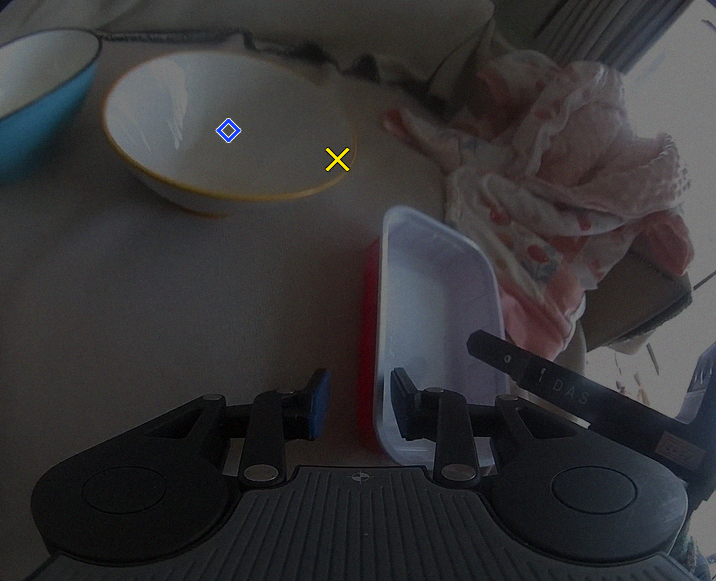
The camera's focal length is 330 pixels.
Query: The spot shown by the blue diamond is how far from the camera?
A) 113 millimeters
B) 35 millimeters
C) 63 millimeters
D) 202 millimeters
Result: D)
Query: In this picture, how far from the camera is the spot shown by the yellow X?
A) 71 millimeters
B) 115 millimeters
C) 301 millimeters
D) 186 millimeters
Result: D)
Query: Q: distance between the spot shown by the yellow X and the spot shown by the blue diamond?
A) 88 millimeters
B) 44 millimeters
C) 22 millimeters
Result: A)
